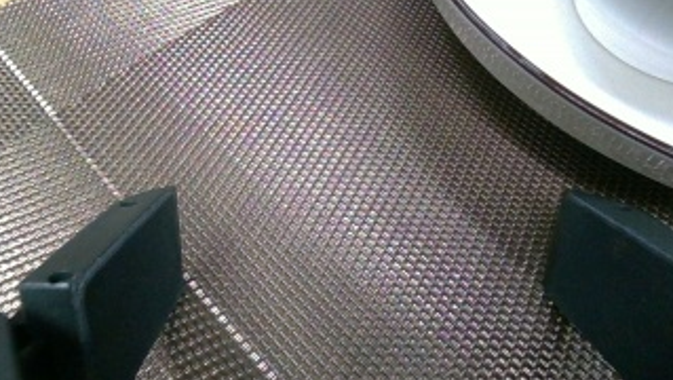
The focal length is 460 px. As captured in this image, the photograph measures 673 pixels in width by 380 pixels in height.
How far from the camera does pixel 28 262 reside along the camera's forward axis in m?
0.100

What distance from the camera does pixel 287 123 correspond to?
123mm

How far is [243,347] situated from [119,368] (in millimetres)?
33

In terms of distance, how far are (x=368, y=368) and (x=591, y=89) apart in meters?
0.089

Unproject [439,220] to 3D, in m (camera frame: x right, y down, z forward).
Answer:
(0.025, 0.007, 0.112)

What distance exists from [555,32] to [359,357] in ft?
0.332

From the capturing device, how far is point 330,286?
103mm

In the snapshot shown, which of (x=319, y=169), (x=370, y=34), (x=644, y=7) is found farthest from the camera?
(x=370, y=34)

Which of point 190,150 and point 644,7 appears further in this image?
point 190,150

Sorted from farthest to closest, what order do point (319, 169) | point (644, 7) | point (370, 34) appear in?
point (370, 34) → point (319, 169) → point (644, 7)

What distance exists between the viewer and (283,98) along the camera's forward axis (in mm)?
127

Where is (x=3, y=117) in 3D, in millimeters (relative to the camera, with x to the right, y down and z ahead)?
(-91, -20, 120)

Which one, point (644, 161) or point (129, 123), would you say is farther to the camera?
point (129, 123)

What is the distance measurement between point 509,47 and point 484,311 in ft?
0.183

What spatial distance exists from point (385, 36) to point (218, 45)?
0.163ft

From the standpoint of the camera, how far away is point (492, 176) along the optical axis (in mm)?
118

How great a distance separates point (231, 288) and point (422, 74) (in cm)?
7.9

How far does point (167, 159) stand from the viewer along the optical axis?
11.7 cm

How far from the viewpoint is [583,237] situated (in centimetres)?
8.1

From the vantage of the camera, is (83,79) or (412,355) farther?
(83,79)

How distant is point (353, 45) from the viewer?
5.38 inches

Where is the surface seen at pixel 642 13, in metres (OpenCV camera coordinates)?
(0.060, -0.035, 0.092)

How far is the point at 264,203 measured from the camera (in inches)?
4.41
